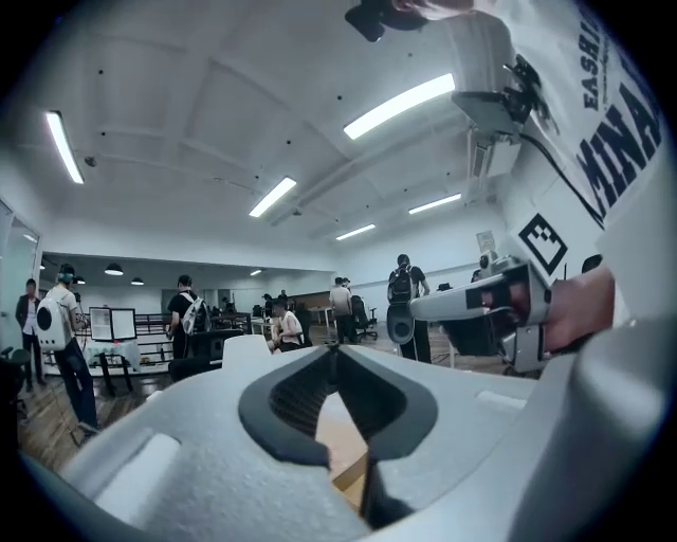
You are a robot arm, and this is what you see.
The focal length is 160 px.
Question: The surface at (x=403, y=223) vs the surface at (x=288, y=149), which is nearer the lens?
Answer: The surface at (x=288, y=149)

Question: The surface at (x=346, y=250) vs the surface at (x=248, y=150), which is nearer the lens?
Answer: The surface at (x=248, y=150)

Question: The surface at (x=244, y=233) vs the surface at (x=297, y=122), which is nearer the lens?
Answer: The surface at (x=297, y=122)

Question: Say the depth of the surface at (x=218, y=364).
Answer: 1.9 feet

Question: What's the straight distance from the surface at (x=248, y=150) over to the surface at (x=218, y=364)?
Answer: 9.9 feet

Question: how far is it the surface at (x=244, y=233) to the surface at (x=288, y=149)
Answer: 7.4 feet

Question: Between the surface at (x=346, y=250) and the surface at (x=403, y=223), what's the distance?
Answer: 7.4 feet

